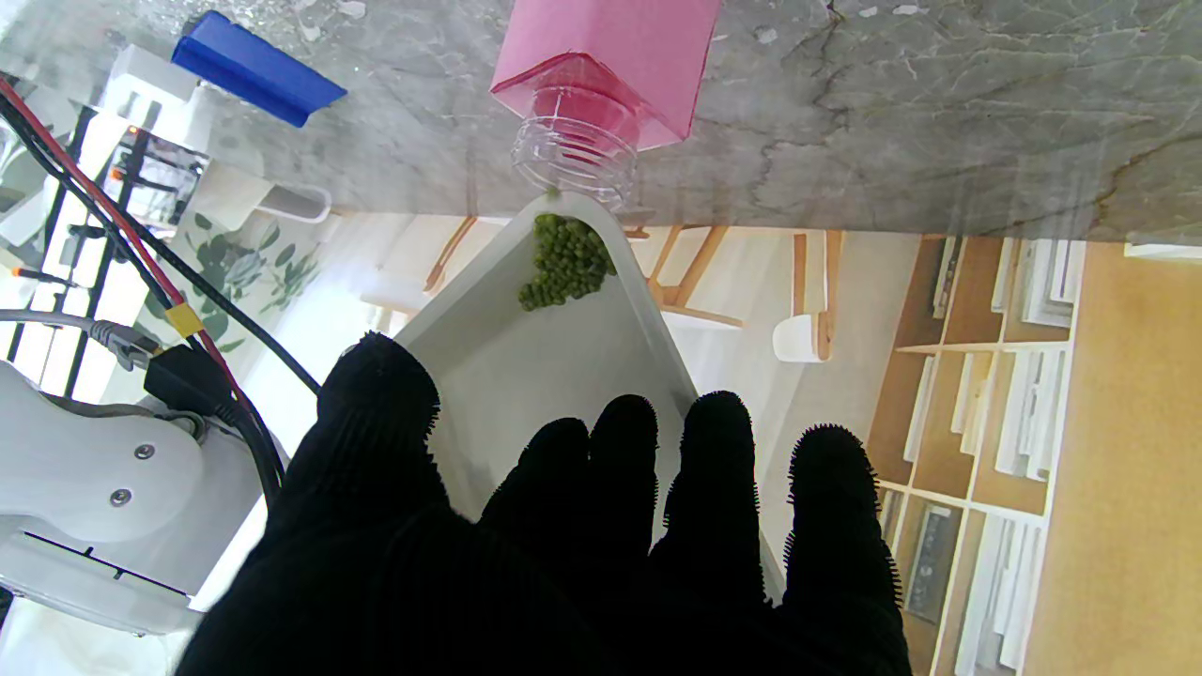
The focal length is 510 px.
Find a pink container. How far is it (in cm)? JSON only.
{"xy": [603, 57], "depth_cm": 16.1}
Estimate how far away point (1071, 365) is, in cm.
35.4
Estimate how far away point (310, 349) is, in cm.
87.0
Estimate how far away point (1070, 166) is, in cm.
30.7
